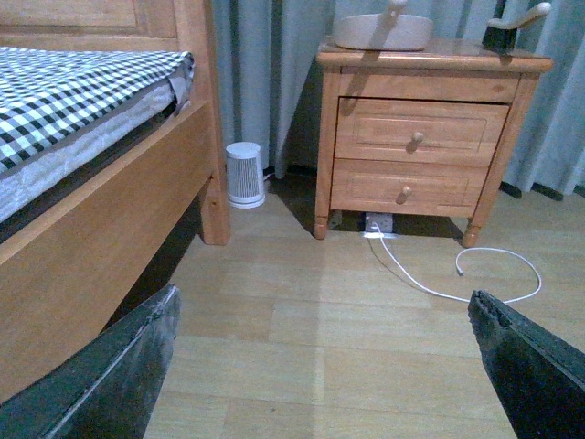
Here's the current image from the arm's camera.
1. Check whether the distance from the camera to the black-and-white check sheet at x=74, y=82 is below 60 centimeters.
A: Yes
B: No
A: Yes
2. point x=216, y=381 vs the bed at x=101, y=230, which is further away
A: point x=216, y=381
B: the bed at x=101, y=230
A: point x=216, y=381
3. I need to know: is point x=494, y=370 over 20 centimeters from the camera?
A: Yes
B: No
B: No
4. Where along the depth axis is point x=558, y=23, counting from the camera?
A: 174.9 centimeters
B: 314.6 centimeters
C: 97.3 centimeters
C: 97.3 centimeters
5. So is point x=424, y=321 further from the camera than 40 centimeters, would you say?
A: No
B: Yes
B: Yes
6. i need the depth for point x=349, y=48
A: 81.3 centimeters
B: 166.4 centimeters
A: 81.3 centimeters
